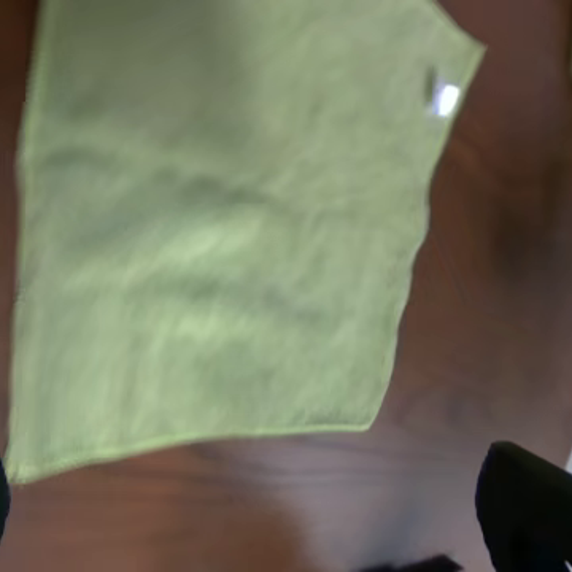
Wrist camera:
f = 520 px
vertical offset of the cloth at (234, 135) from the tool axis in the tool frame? 2.4 centimeters up
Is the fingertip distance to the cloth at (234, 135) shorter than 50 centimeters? Yes
